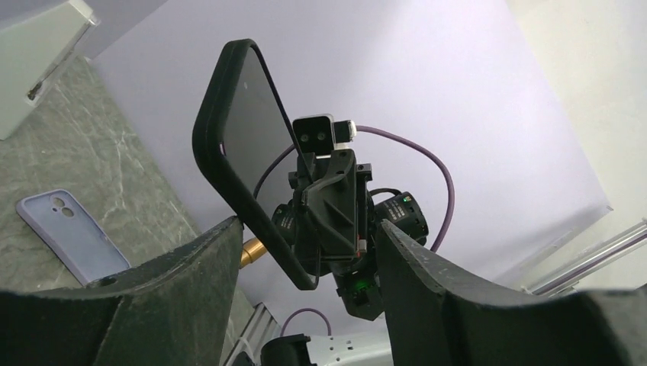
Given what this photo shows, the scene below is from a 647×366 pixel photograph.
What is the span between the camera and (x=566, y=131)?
784 millimetres

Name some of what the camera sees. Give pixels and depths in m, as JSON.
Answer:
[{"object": "cased phone", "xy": [252, 145], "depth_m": 0.132}]

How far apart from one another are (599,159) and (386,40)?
0.62 metres

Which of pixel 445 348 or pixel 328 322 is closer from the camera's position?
pixel 445 348

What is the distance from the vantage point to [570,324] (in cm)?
3.6

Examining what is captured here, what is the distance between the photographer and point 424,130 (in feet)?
2.52

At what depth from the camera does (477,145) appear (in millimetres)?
777

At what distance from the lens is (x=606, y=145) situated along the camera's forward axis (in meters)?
0.82

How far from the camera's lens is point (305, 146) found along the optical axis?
348 mm

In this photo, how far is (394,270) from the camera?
104 millimetres

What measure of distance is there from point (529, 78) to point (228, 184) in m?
0.87

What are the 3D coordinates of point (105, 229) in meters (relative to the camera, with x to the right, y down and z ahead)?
(-0.331, 0.067, 0.498)

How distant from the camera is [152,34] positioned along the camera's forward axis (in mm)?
761

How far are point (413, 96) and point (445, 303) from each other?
756 mm

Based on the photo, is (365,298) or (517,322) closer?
(517,322)

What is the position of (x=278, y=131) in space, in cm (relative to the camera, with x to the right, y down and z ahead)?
(-2.4, -2.9, 17.7)

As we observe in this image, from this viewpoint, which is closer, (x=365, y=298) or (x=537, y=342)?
(x=537, y=342)

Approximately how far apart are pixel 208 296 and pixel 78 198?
1.668 feet
